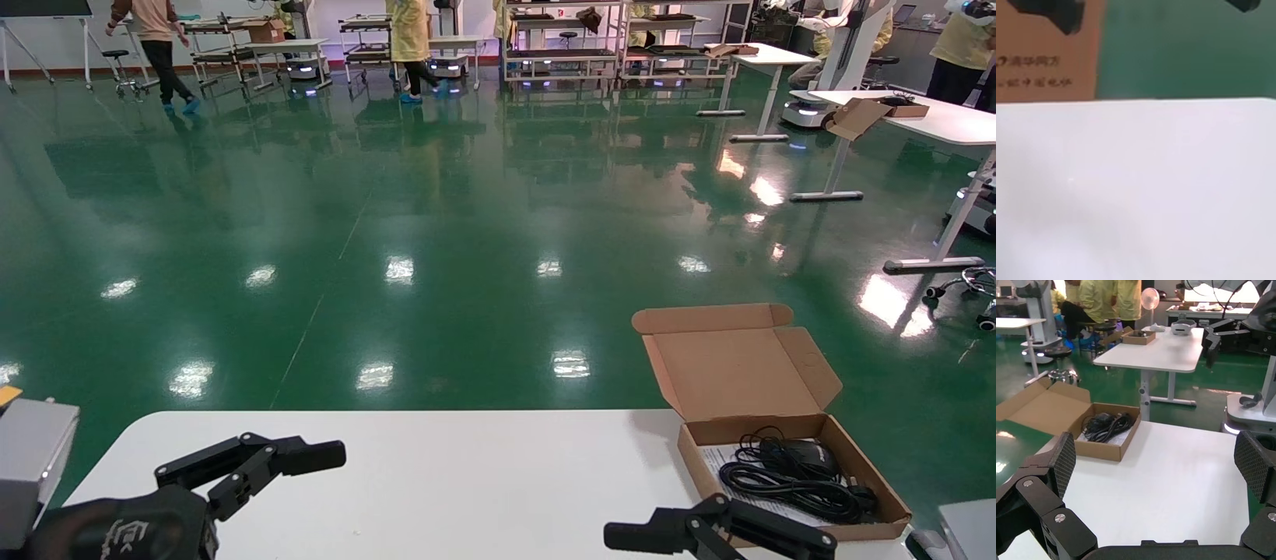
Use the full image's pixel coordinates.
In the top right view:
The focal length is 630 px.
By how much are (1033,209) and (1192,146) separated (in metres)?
0.25

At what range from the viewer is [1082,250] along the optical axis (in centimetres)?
69.6

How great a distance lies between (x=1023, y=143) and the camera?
33.93 inches

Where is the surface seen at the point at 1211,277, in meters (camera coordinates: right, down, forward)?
(0.078, 0.147, 0.674)

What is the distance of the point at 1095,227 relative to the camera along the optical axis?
2.390 ft

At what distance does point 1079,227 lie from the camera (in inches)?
28.60

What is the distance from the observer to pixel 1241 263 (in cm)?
69.7

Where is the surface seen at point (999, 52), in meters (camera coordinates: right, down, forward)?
(-0.415, -0.265, 1.859)

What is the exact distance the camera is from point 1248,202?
78.8cm

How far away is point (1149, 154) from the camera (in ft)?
2.81

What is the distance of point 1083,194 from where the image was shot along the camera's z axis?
77.8 cm

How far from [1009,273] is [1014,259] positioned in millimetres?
23

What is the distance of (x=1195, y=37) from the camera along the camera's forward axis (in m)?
3.42

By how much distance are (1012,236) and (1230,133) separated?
367mm

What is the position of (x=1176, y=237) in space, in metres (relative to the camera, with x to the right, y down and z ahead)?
(0.045, 0.113, 0.722)
